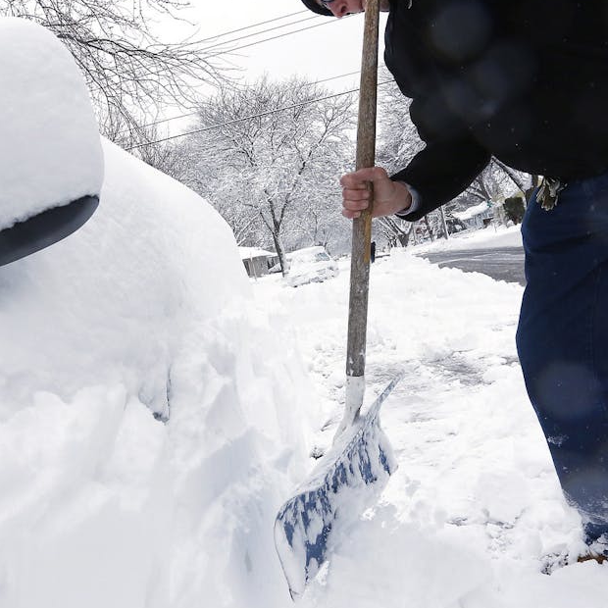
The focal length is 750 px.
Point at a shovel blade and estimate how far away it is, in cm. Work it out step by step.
Pixel: (334, 496)
Endpoints: (287, 583), (390, 384)
Apparent size = √((390 − 287)² + (583 − 384)²) = 224 px
Real size ≈ 49.7 cm
Depth = focal length × real size ÷ apparent size = 750 × 49.7 ÷ 224 = 166.4 cm
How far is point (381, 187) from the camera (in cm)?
174.0
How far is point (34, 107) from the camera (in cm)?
121.4
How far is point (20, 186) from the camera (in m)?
1.189
